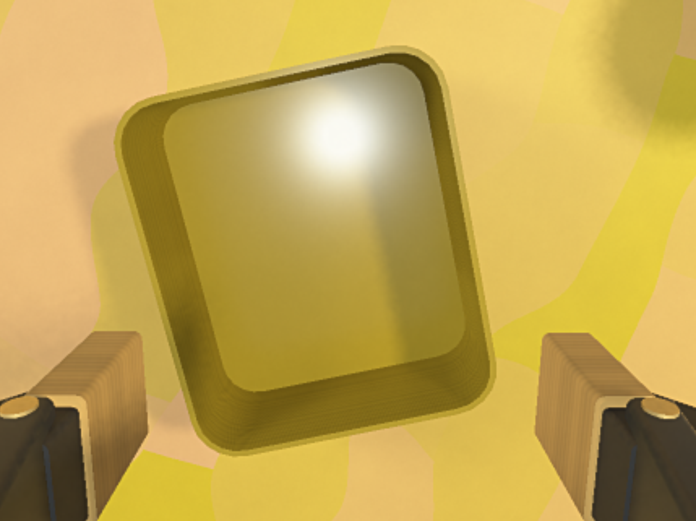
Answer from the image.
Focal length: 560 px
Check the distance from my fingertips to the spot at pixel [304, 297]. (in centimetres) Round it. Reply in plain English.
The gap from the gripper tips to the spot at pixel [304, 297] is around 16 cm.

I need the approach-axis distance from the fingertips to the bin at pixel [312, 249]. (in centimetres) Round it. Reply in plain English.
The bin lies ahead of the gripper tips, along the gripper axis, by 15 cm.

Side offset from my fingertips to the spot at pixel [258, 305] in centimetres? Round it. Reply in plain English.
The lateral shift required before the jaws line up with the spot at pixel [258, 305] is 4 cm left.

How far forward is the spot at pixel [258, 305], measured from the fingertips along where the gripper points in centimetres? Round it. Reply in plain English.
Projected onto the approach axis, the distance from the fingertips to the spot at pixel [258, 305] comes to 15 cm.

Is the bin to the gripper's left or to its right? Reply in plain English.
To bring the tool in line with the bin, nudge it left.

